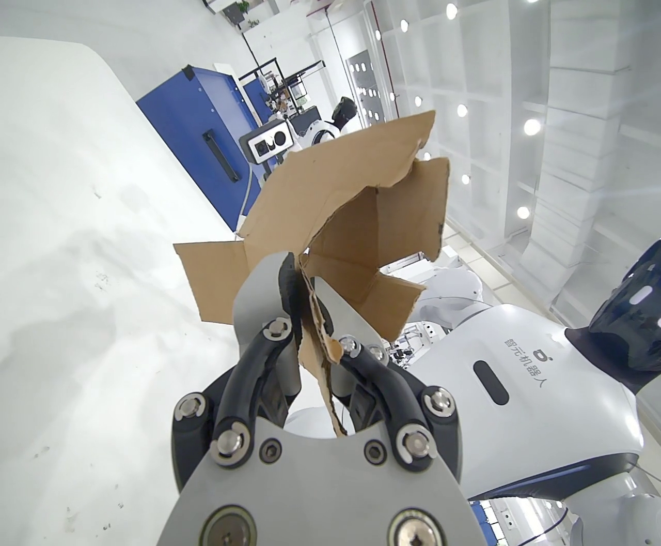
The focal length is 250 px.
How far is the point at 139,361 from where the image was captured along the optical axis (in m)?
0.30

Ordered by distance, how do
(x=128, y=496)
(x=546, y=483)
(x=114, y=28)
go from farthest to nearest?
(x=114, y=28)
(x=546, y=483)
(x=128, y=496)

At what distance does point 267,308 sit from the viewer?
0.10 meters

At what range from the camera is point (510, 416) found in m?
0.32

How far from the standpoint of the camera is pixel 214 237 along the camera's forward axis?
607 mm

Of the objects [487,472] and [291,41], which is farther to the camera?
[291,41]

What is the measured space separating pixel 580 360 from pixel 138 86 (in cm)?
277.3

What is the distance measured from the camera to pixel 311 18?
5323mm

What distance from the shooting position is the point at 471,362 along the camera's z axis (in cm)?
39.5

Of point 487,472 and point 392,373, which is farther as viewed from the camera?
point 487,472

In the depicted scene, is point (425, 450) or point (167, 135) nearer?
point (425, 450)

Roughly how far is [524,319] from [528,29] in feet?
16.19

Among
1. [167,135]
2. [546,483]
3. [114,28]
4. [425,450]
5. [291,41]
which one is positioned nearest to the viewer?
[425,450]

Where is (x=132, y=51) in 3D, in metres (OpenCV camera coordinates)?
(-1.548, -1.867, 1.827)

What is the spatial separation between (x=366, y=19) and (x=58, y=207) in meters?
8.05

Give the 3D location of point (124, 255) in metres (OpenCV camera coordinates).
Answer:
(-0.285, -0.035, 0.346)

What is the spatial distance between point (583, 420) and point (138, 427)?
1.783 feet

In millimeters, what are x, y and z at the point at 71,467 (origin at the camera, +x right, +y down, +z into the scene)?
(-224, 167, 194)

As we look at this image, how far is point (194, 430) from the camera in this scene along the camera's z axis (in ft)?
0.21

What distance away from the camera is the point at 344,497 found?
5.0cm

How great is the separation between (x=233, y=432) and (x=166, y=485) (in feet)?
1.09

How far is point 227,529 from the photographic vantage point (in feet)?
0.15
